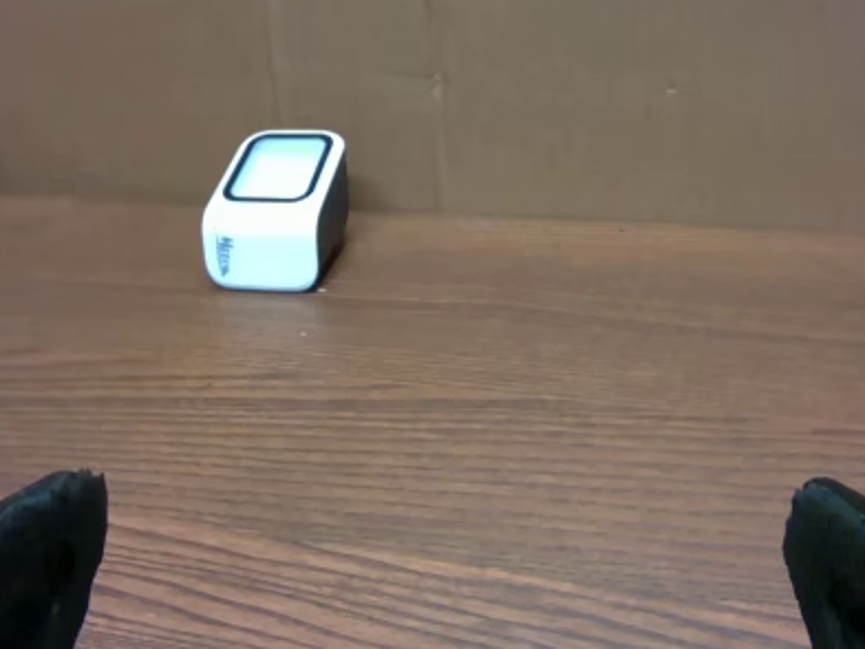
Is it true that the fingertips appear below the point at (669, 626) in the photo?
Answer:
No.
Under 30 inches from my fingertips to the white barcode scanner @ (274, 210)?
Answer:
Yes.
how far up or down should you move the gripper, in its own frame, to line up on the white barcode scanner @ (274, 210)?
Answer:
Down: 4.6 inches.
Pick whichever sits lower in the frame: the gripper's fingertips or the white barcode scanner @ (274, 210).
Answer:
The gripper's fingertips.
